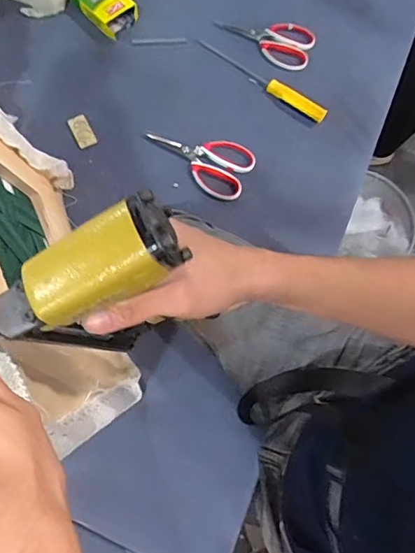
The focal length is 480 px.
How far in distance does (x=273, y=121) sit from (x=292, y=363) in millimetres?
462

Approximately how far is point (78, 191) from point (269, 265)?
52.4 cm

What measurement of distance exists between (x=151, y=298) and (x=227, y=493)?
48.3 centimetres

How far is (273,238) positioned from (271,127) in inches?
8.03

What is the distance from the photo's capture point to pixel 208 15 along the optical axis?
4.087 feet

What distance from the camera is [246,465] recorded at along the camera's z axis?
69.1cm

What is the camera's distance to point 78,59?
859 mm

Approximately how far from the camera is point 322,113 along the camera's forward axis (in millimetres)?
838

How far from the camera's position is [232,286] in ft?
1.080

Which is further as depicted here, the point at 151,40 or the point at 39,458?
the point at 151,40

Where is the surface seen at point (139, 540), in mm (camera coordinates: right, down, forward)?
(-94, 355, 660)

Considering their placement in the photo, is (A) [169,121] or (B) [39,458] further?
(A) [169,121]

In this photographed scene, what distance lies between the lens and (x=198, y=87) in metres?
0.861

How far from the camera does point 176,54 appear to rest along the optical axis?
0.876 m

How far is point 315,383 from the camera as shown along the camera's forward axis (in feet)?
1.741

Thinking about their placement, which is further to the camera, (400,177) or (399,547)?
(400,177)

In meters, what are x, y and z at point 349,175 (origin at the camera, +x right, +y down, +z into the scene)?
(0.241, -0.176, 0.843)

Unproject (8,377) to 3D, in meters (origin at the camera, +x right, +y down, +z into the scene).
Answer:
(-0.125, 0.062, 0.292)

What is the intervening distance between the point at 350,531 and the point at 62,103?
0.762 metres

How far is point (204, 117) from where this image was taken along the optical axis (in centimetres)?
82.6

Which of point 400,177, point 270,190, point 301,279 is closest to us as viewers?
point 301,279

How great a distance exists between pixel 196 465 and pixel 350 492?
0.977 ft

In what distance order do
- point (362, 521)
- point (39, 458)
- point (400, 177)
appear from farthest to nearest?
point (400, 177), point (362, 521), point (39, 458)
